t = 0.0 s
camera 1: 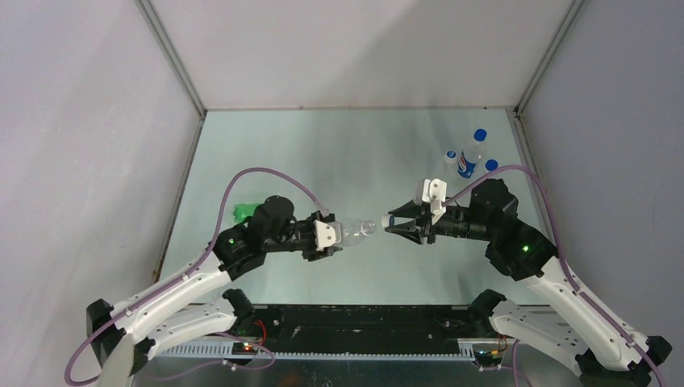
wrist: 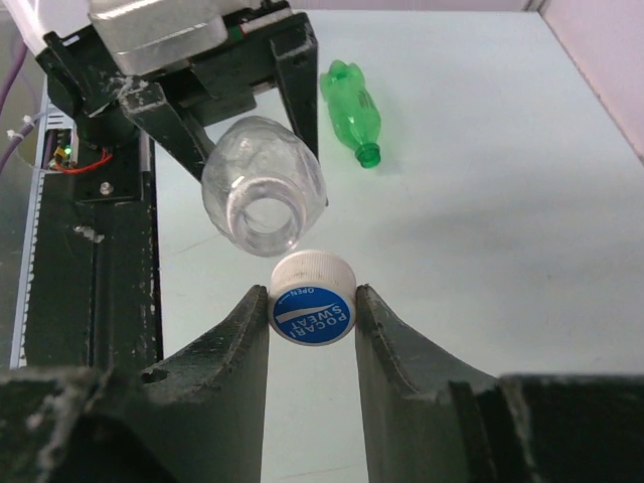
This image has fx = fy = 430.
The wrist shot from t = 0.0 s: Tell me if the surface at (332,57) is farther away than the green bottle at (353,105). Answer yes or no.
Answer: yes
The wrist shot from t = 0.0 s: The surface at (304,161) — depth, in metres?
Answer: 0.19 m
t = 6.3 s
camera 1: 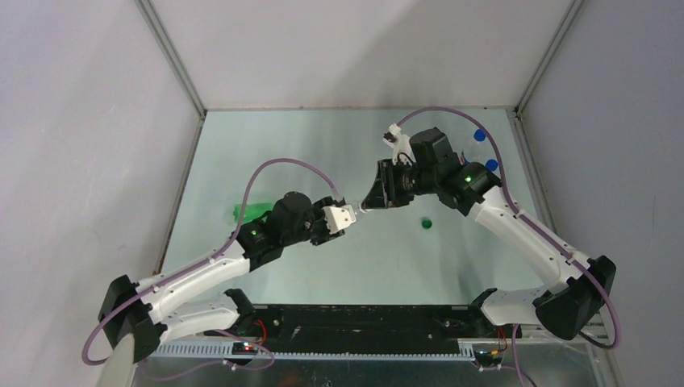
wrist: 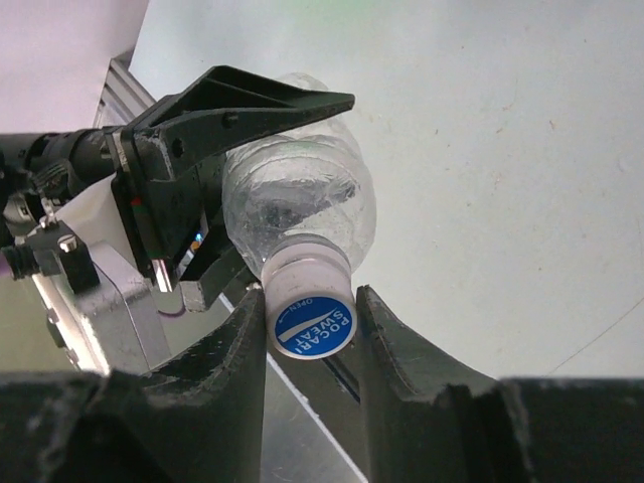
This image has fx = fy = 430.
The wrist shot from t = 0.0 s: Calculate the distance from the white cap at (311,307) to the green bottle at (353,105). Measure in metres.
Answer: 0.46 m
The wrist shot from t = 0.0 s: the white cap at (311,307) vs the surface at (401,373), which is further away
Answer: the white cap at (311,307)
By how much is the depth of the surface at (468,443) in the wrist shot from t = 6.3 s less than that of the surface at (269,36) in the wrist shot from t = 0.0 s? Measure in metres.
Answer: 0.15 m
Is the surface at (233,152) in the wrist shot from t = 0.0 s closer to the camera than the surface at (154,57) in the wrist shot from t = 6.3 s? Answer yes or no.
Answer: yes
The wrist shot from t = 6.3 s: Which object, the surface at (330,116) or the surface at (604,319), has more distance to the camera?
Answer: the surface at (604,319)
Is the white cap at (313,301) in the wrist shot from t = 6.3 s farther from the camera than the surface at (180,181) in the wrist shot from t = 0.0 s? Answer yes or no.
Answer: no
